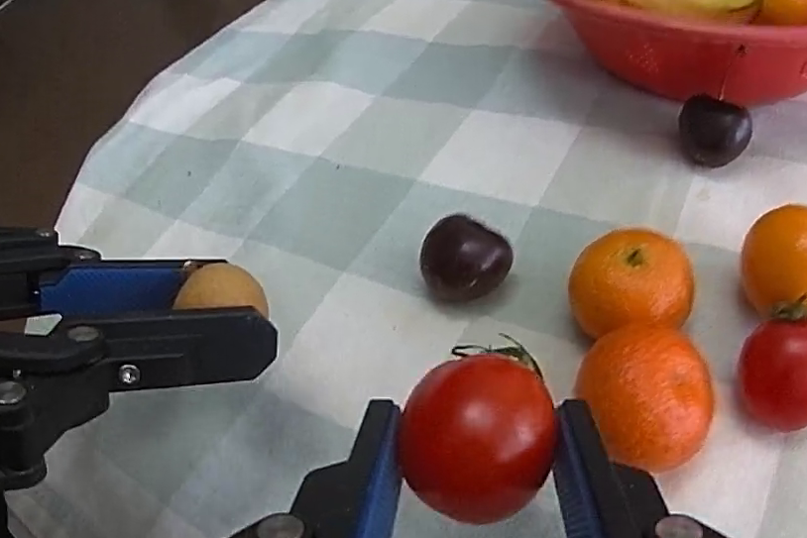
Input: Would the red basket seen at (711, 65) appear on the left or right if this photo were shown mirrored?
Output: left
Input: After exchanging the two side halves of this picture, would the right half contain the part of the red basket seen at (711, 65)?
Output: no
